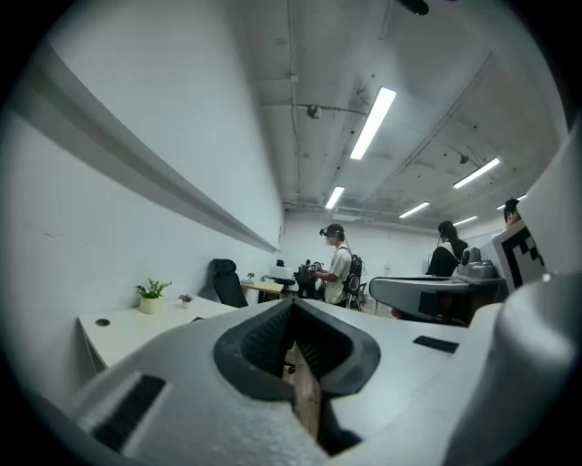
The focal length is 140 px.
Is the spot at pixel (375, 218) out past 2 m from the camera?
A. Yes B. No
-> A
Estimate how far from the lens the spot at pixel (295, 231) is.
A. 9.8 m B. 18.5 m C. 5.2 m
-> C
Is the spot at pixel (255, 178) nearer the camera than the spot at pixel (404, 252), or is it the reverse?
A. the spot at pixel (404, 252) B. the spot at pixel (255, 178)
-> B
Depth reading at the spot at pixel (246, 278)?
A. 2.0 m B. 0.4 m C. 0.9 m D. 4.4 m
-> A
